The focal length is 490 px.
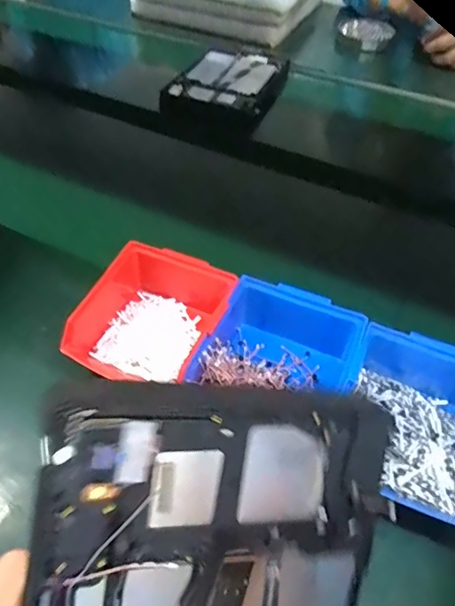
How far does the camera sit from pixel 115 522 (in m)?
0.17

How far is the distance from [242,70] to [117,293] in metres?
0.57

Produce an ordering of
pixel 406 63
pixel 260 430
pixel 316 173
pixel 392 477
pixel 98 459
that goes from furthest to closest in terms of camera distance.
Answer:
pixel 406 63
pixel 316 173
pixel 392 477
pixel 260 430
pixel 98 459

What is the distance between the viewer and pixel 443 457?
40.9 centimetres

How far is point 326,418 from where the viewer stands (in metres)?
0.21

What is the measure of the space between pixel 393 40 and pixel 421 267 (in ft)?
1.56

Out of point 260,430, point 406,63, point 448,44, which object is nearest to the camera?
point 260,430

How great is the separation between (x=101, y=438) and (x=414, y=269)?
3.549ft

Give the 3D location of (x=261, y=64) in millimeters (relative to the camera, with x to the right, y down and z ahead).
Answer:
(58, -425, 902)

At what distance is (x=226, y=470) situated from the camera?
0.644ft

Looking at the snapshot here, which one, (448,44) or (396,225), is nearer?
(448,44)

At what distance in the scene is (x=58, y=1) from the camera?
1300mm

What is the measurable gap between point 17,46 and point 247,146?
3.335ft

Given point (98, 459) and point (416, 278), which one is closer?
point (98, 459)

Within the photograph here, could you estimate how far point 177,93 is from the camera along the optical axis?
2.657 feet

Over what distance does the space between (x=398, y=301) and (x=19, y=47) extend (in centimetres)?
128.1

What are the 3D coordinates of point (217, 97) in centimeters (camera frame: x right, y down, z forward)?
(-1.7, -33.1, 80.8)

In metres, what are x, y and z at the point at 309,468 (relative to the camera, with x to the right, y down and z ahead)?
(0.034, 0.070, 0.209)

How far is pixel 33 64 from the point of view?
156.9 centimetres

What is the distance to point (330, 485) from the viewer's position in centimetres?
21.6

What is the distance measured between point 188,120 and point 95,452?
0.75 m

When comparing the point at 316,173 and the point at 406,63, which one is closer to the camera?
the point at 316,173

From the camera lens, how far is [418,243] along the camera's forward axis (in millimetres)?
1112
